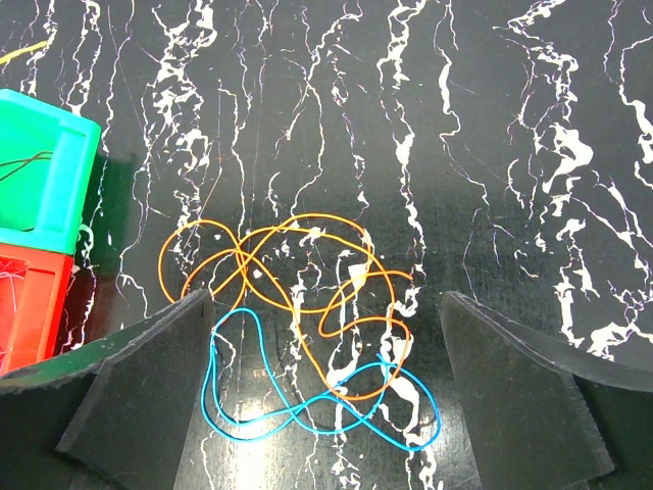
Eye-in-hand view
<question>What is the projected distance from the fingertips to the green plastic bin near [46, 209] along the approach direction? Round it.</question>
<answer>The fingertips would draw even with the green plastic bin near [46, 209] after a forward move of 0.15 meters.</answer>
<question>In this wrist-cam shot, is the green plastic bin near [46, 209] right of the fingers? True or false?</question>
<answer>false</answer>
